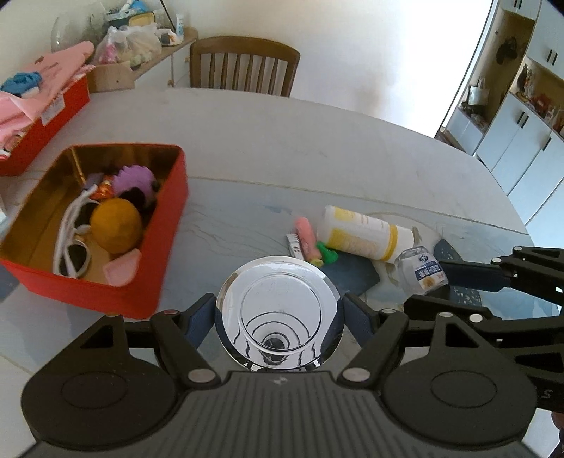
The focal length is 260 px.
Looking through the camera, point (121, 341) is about 6.7 cm away.
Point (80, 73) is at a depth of 31.5 cm.
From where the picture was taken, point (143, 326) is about 8.7 cm away.
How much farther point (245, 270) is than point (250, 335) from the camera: 2.0 cm.
